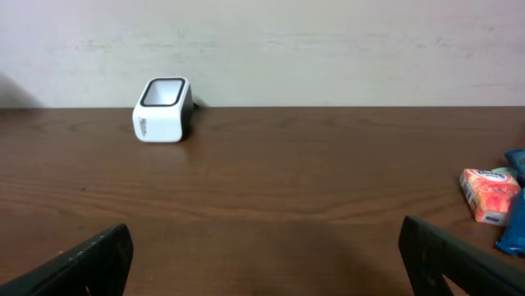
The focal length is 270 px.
L/R of the orange snack packet at x=490, y=195 w.r.t. gripper ... right
tool tip to the white scanner at x=162, y=110 along axis (centimeters) ... 36.7
forward distance from the fingertips along the gripper's pointing direction to the orange snack packet at x=490, y=195 (centimeters) ... 18.1
L/R offset from the fingertips to the white scanner at x=162, y=110 (centimeters; positive means right) ... -16.9
